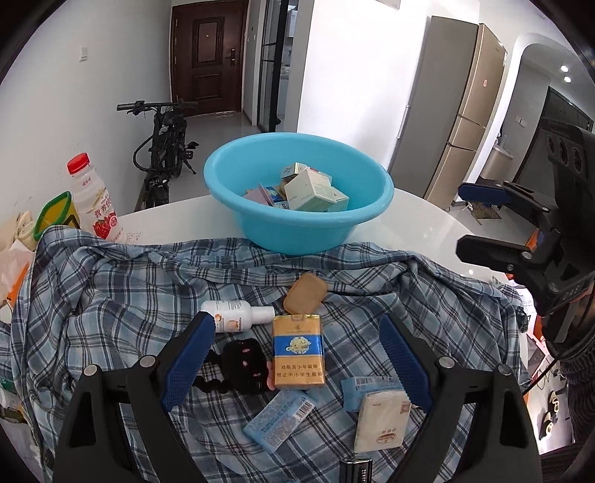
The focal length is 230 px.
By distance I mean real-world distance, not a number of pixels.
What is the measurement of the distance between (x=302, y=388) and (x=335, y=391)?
0.052 metres

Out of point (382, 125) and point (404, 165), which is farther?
point (404, 165)

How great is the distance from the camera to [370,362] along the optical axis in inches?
10.18

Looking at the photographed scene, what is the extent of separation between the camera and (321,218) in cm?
24.7

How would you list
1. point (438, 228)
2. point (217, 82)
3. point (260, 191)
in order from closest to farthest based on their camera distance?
point (260, 191) → point (438, 228) → point (217, 82)

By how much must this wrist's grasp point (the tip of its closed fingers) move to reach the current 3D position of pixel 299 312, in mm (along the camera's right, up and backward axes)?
(4, -42, -150)

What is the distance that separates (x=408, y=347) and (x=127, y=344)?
25.4cm

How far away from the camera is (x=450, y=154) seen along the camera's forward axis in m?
1.296

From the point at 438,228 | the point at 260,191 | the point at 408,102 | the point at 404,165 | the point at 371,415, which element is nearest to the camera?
the point at 371,415

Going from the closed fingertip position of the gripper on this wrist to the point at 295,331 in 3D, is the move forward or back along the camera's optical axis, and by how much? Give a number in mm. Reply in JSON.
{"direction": "forward", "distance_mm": 112}

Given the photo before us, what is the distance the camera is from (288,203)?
0.416 metres

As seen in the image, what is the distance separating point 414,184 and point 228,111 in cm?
332.7

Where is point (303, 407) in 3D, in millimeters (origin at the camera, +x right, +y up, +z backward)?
(6, -163, -199)

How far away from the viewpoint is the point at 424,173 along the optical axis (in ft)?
5.122

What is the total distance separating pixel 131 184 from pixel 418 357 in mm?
1899

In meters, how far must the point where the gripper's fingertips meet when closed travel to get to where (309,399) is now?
0.144

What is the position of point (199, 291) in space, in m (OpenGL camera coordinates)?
(-0.136, -0.055, -0.296)

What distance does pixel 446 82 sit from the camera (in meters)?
1.010

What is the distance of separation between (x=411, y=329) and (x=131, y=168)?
1945 millimetres

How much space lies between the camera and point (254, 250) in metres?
0.342

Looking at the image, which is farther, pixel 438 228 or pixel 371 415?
pixel 438 228

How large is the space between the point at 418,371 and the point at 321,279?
234 millimetres

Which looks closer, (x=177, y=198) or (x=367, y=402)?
(x=367, y=402)

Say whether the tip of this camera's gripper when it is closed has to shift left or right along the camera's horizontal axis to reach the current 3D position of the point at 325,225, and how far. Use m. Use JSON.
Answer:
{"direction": "right", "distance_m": 0.032}

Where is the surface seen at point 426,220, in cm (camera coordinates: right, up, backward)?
(31.4, 7.4, -48.9)

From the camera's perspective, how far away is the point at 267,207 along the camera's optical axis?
0.251m

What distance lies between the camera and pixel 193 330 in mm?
89
